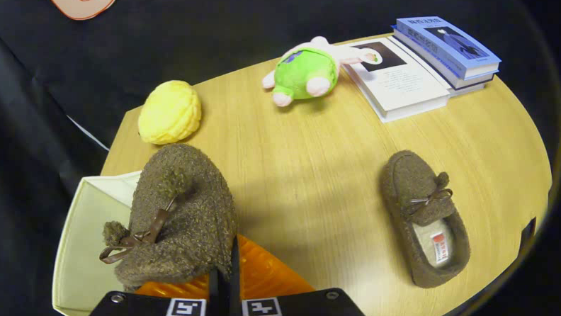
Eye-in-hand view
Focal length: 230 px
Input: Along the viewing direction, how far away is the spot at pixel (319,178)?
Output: Roughly 15.0 in
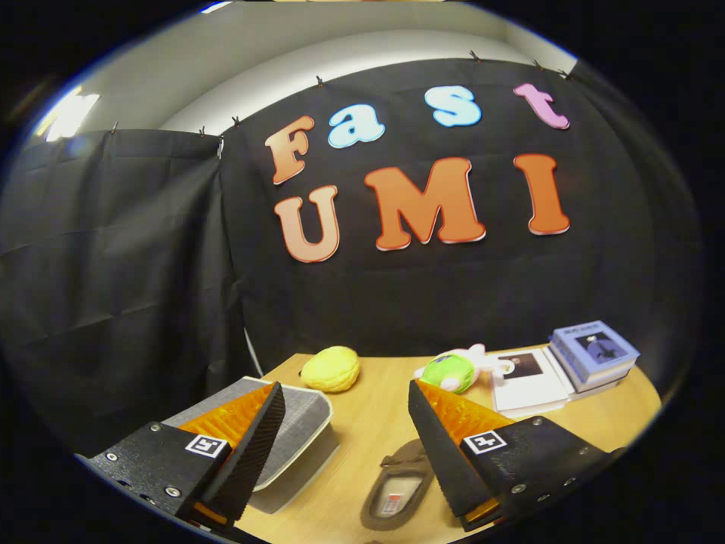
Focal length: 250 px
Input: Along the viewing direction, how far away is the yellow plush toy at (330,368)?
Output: Roughly 22.8 in
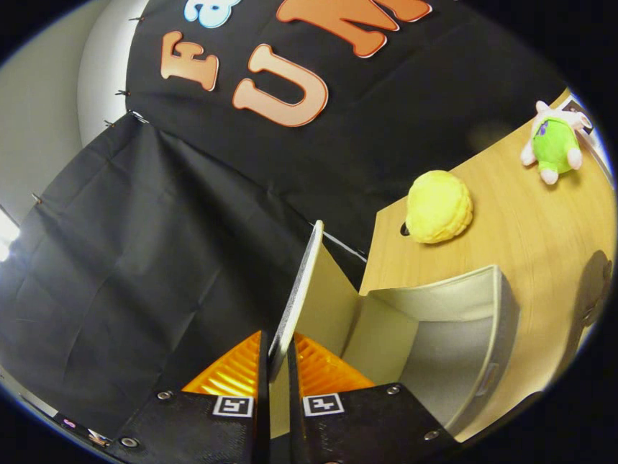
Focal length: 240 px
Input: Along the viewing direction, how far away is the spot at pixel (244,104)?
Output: Roughly 28.0 in
